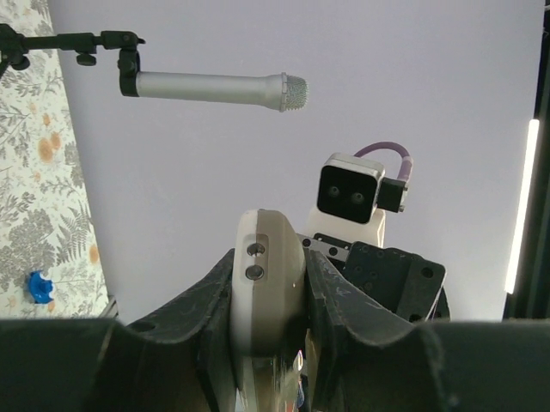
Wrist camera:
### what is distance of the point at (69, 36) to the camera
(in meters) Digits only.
0.444

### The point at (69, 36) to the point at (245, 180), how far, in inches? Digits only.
16.5

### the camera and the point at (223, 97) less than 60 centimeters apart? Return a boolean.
true

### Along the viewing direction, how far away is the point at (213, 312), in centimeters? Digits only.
8.3

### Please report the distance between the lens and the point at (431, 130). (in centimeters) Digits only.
78.4

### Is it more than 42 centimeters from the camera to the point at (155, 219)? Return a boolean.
true

